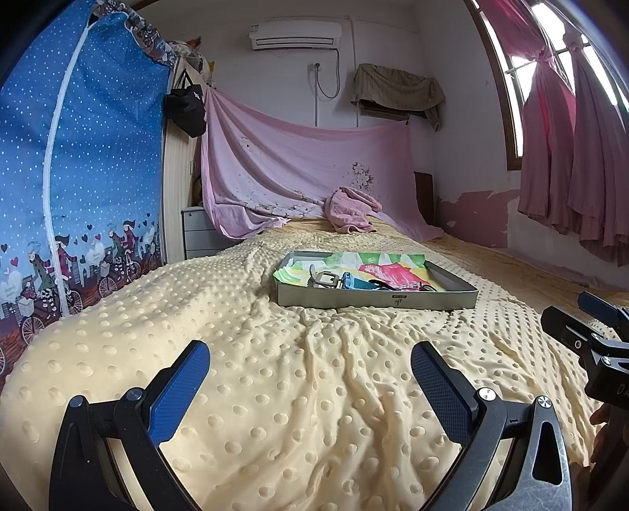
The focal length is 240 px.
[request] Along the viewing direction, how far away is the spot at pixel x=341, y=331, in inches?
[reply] 10.4 inches
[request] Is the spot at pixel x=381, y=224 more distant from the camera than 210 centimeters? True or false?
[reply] false
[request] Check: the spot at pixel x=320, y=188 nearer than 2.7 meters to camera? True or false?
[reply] true
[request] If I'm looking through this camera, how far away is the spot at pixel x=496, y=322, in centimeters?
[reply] 27.7 centimeters
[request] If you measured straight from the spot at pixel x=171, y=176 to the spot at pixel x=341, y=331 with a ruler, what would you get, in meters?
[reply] 1.426 meters
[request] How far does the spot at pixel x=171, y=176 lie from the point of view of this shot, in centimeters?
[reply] 119.5 centimeters
